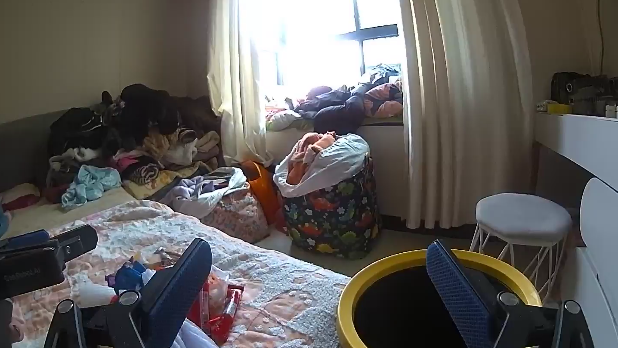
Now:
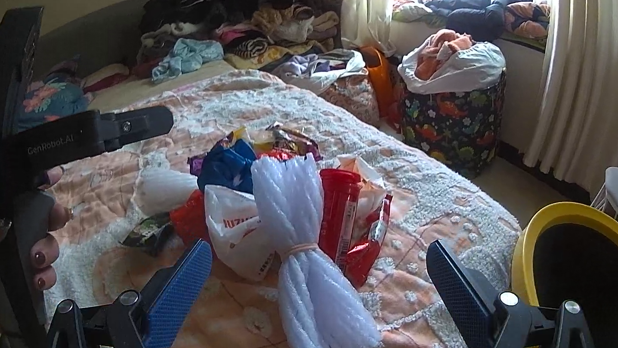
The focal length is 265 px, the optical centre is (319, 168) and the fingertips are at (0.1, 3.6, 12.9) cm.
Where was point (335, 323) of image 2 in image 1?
out of view
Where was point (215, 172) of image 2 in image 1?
[123, 282]
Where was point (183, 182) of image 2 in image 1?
[105, 292]
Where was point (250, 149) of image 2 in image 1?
[143, 267]
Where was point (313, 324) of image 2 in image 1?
out of view
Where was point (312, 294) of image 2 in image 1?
[186, 342]
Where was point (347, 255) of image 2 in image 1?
[207, 323]
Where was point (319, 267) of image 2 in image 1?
[187, 328]
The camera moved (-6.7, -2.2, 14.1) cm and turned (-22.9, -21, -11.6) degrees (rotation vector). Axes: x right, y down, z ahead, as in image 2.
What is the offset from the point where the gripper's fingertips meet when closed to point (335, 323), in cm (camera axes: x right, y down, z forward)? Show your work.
Same point in image 1: out of view, so can't triangulate
Depth by eye: about 14.2 cm
Right of the camera: about 1.0 cm
Down from the camera: about 9.5 cm
Offset = (right, down, depth) - fingertips = (1.0, 9.5, 14.2) - (0.1, 3.6, 12.9) = (0.9, 5.9, 1.3) cm
Is that point where the fingertips would close? no
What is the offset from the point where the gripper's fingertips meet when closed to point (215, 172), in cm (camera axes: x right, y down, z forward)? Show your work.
Same point in image 1: (123, 282)
Lens distortion: too large to triangulate
Depth by eye: about 21.8 cm
Right of the camera: about -9.1 cm
Down from the camera: about 0.3 cm
Offset = (right, down, depth) - fingertips = (-9.1, 0.3, 21.8) - (0.1, 3.6, 12.9) = (-9.2, -3.3, 8.9) cm
Is that point where the fingertips would close? no
